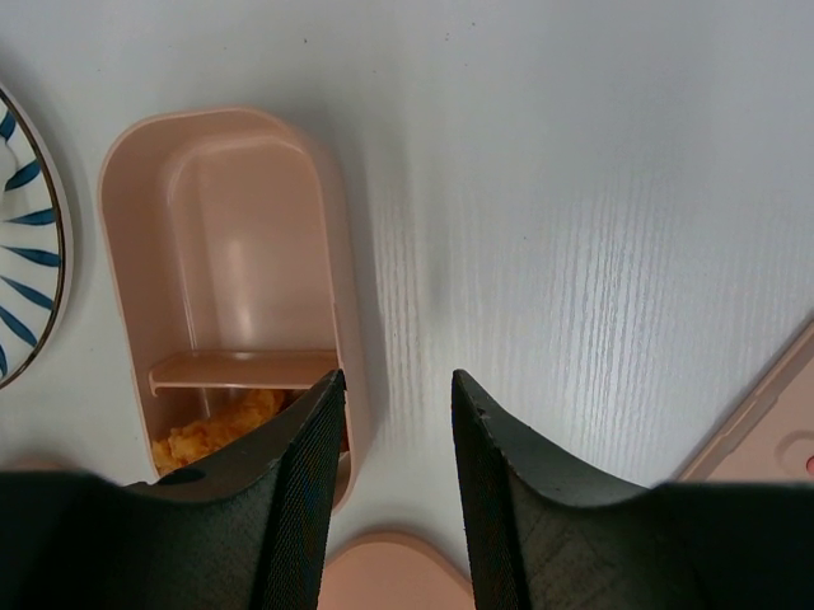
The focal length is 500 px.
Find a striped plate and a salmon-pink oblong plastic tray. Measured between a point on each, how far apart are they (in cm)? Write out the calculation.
Striped plate: at (34, 225), depth ≈ 25.7 cm
Salmon-pink oblong plastic tray: at (224, 219), depth ≈ 24.4 cm
Offset across the image ≈ 10.4 cm
Depth offset = 25.7 - 24.4 = 1.3 cm
Straight-line distance = √(offset across the image² + depth offset²) = √(10.4² + 1.3²) = 10.5 cm
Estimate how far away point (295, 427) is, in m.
0.098
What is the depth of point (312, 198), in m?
0.235
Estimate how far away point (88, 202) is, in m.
0.257
